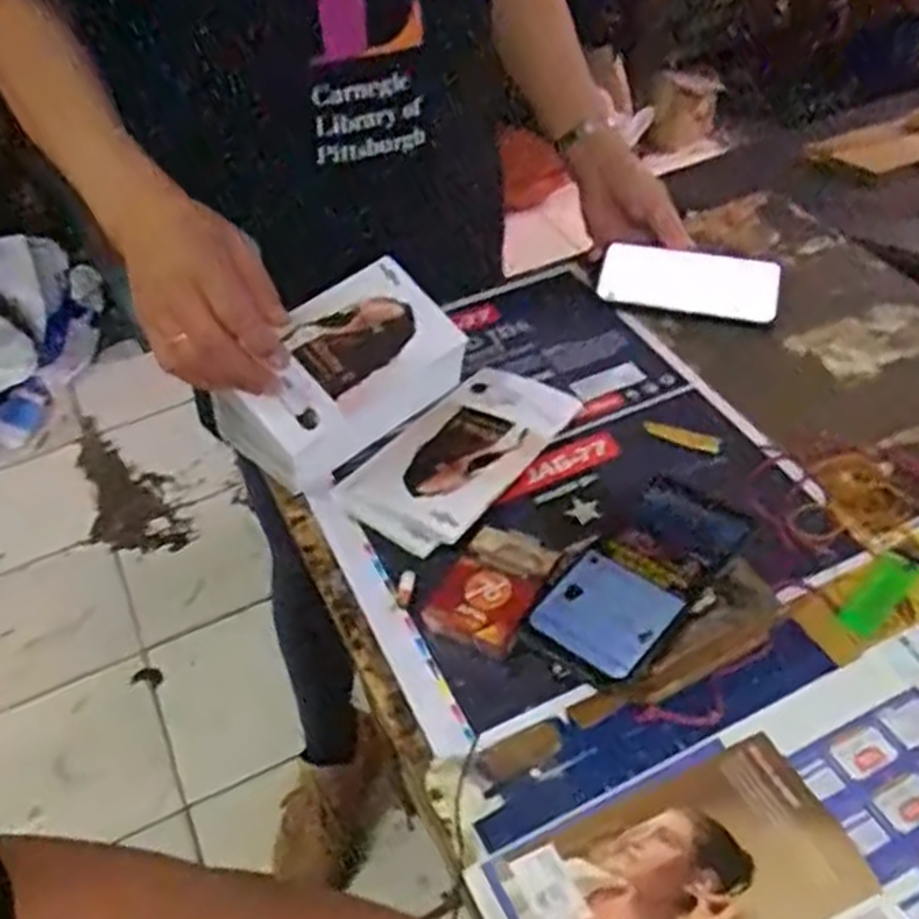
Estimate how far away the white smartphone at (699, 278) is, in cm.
84.6
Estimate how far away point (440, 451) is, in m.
0.717
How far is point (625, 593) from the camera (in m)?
0.563
